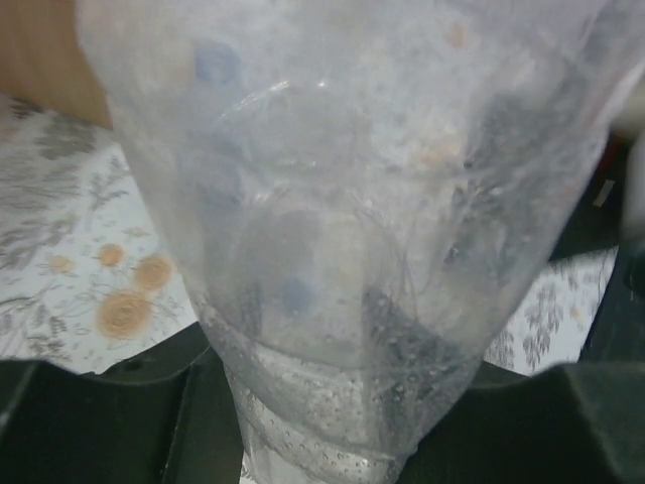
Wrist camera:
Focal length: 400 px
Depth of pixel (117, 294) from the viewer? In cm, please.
31.8 cm

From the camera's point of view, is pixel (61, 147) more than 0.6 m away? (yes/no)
no

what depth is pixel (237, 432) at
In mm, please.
105 mm

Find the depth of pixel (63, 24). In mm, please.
302 mm

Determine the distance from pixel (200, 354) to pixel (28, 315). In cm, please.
29.0 cm

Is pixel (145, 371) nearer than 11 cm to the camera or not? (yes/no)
yes

